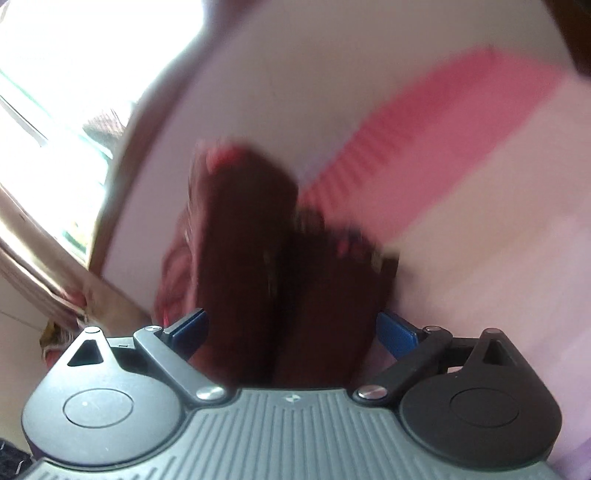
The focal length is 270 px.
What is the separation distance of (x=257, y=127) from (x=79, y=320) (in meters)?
0.93

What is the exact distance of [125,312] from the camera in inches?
35.94

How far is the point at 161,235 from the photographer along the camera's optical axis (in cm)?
77.9

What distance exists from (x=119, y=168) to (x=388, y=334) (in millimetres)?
817

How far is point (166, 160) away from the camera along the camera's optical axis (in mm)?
664

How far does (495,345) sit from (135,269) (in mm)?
988

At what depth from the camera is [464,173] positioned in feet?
0.76

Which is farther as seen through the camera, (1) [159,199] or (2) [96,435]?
(1) [159,199]

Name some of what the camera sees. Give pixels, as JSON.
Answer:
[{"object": "pink checked bed sheet", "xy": [425, 155]}, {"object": "jacket", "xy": [288, 281]}]

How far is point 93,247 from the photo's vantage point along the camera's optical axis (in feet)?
2.63

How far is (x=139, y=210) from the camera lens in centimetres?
73.5

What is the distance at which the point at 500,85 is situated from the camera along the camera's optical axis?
0.767 feet

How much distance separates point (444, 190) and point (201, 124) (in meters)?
0.59

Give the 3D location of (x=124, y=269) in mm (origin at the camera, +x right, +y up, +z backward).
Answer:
(-598, -68, -856)

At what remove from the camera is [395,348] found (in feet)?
0.35

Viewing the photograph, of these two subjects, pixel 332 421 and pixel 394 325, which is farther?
pixel 394 325

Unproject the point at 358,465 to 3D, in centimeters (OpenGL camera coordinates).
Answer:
(1.1, -3.6, -3.5)

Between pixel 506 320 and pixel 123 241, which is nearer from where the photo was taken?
pixel 506 320
